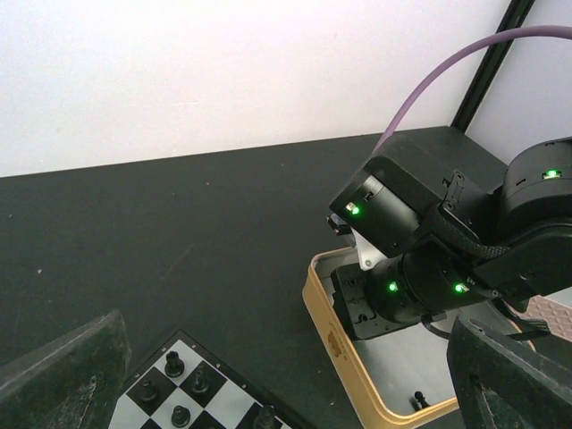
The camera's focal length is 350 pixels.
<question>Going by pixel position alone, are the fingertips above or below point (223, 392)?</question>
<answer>Above</answer>
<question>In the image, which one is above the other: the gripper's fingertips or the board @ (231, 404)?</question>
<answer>The gripper's fingertips</answer>
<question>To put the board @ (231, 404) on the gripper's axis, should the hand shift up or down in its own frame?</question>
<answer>down</answer>
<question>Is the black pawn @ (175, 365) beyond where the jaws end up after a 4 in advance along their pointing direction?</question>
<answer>Yes</answer>
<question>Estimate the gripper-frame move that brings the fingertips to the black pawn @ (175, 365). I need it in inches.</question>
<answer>left by 4.1 / down by 7.4 / forward by 6.1</answer>
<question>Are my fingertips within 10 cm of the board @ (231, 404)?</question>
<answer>No</answer>
